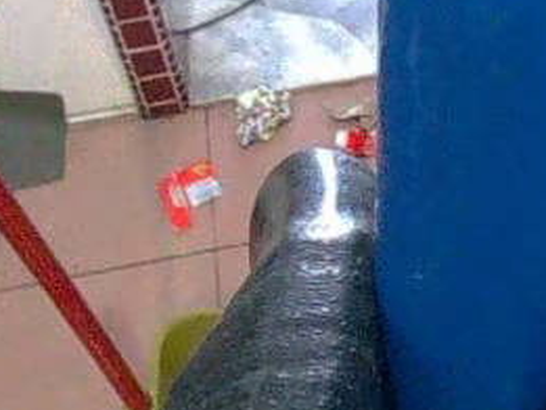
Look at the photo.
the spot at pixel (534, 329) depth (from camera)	6.2 centimeters
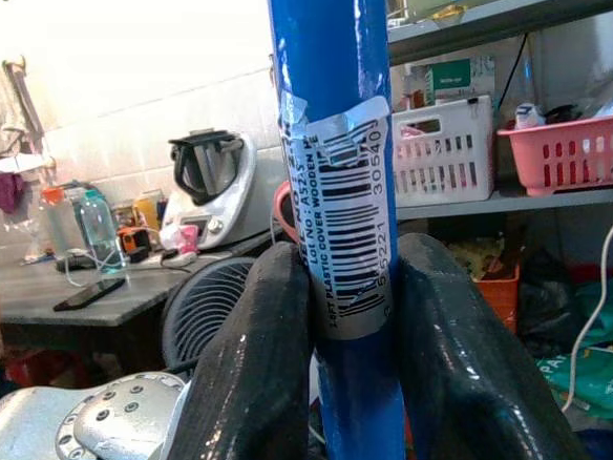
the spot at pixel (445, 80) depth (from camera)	106.7 centimeters
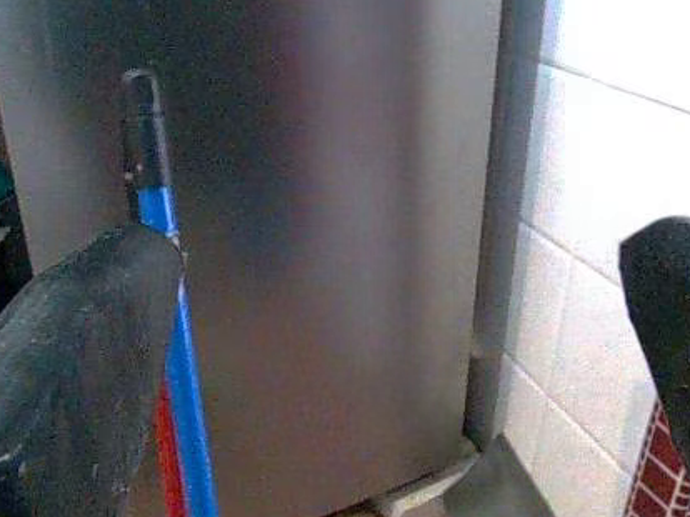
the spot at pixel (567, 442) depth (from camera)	99.1 centimeters
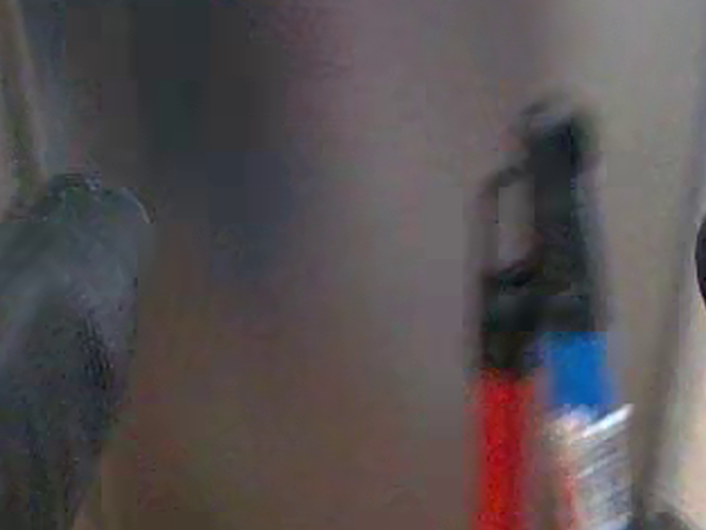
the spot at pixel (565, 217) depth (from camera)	29.2 centimeters
